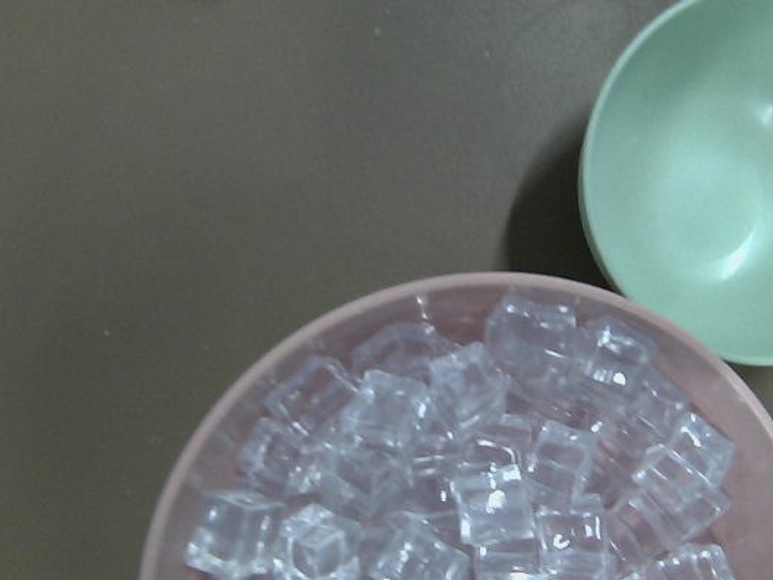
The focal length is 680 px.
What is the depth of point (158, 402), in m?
0.28
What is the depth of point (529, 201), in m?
0.29
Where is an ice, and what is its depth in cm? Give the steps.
Location: (227, 548)
Edges: (199, 522), (269, 549)
Size in pixels = √((269 - 199)² + (549 - 522)²) = 75 px
True size ≈ 2.4 cm
Depth = focal length × true size / size in pixels = 680 × 2.4 / 75 = 21.8 cm
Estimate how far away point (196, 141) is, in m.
0.28
